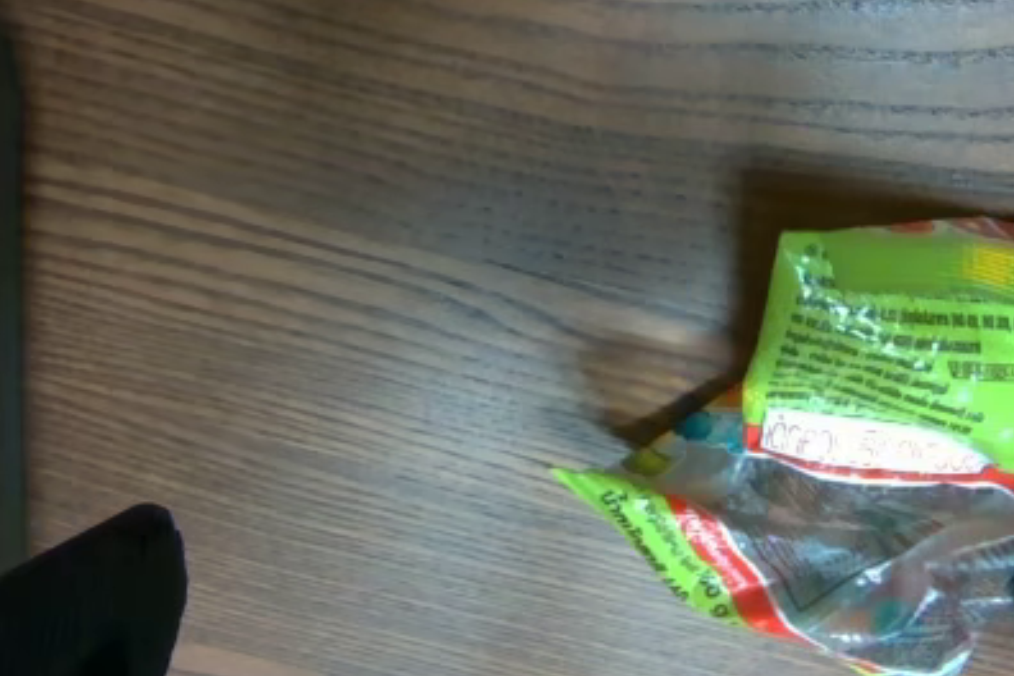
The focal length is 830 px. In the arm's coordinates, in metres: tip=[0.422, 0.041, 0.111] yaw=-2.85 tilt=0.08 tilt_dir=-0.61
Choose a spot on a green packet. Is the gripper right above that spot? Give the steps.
Green packet: pixel (989, 390)
Where the gripper would land: (630, 211)
Error right in the image ~ 0.072 m
Error up in the image ~ -0.017 m
Image right, in the arm's axes = (cos(yaw), sin(yaw)) = (cos(-2.85), sin(-2.85)) = (-0.958, -0.287)
Image up, in the arm's axes = (-sin(yaw), cos(yaw)) = (0.287, -0.958)
Move = error right * image right + error up * image up = 0.072 * (-0.958, -0.287) + (-0.017) * (0.287, -0.958) = (-0.074, -0.004) m
Goal = tip + move = (0.422, 0.041) + (-0.074, -0.004) = (0.348, 0.037) m
Length of the move = sqrt((-0.074)**2 + (-0.004)**2) = 0.074 m
Lined up (within 0.02 m)? 0.074 >= 0.02, so no
